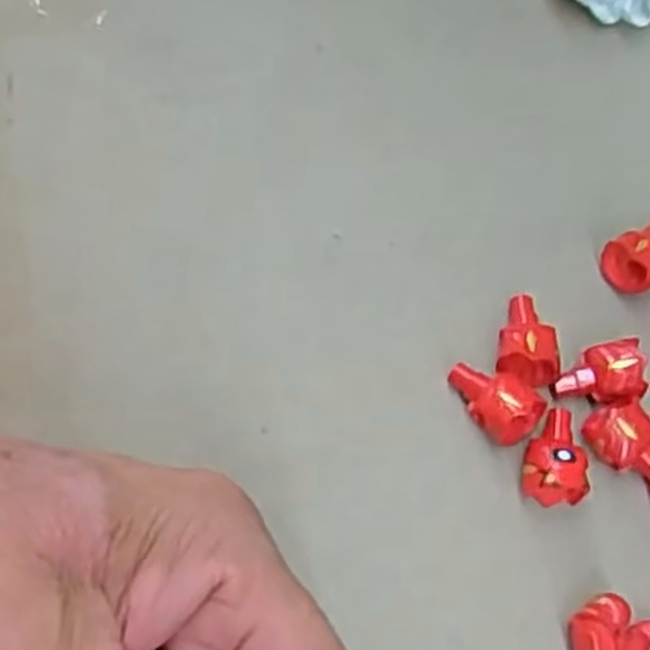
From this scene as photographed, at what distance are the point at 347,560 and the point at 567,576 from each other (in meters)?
0.058

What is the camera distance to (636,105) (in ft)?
1.010

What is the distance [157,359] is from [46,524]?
9.7 centimetres

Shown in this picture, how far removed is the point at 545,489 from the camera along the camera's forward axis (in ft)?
0.803

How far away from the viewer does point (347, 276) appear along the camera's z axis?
277 millimetres

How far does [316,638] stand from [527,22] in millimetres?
219

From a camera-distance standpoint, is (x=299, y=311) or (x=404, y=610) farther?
(x=299, y=311)

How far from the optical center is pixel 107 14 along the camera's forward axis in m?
0.312

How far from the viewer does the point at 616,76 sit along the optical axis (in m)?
0.311

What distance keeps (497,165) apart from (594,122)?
0.037m

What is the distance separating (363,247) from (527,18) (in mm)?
101

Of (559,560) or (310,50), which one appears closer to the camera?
(559,560)

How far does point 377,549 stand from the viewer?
242 mm

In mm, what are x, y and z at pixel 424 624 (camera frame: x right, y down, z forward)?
(25, 75, 235)

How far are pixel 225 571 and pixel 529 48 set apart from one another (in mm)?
209

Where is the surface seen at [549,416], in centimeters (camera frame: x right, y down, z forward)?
(6.1, 2.5, 25.6)

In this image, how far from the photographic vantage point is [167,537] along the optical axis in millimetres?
177

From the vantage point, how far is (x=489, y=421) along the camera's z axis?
0.829 ft

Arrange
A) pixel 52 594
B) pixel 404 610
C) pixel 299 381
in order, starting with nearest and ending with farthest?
1. pixel 52 594
2. pixel 404 610
3. pixel 299 381

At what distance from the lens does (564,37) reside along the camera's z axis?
315 millimetres

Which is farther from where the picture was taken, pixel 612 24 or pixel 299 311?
pixel 612 24

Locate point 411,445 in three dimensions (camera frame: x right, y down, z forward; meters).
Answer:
(0.024, 0.033, 0.257)

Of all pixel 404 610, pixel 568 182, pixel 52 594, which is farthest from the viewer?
pixel 568 182
